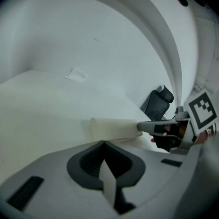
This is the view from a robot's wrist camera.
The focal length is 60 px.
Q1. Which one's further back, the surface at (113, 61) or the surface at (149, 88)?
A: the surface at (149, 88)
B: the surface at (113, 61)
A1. A

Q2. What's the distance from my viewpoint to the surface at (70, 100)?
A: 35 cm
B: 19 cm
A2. B

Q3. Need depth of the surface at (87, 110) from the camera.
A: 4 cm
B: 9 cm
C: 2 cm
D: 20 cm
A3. D

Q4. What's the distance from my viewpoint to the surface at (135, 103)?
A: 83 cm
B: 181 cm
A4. A

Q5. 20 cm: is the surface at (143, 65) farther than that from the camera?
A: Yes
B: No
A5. A

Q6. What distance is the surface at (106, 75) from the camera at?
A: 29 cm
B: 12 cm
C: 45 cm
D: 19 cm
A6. C

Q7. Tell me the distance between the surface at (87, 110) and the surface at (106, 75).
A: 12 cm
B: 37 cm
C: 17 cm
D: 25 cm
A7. B

